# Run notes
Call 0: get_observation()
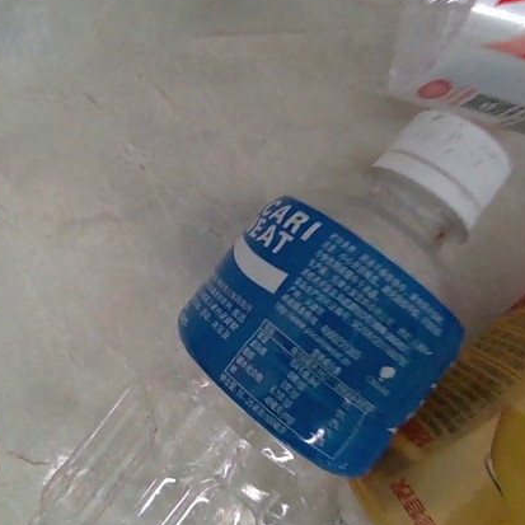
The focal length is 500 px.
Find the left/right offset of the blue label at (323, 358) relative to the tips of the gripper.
17 mm to the right
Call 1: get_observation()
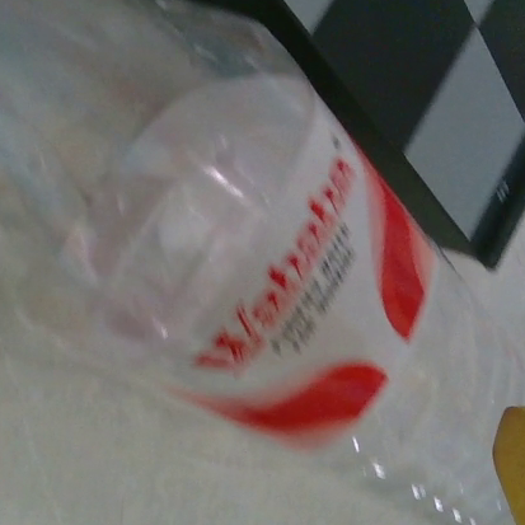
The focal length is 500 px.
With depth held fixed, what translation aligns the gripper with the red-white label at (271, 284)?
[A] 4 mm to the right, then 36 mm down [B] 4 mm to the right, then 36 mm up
[B]
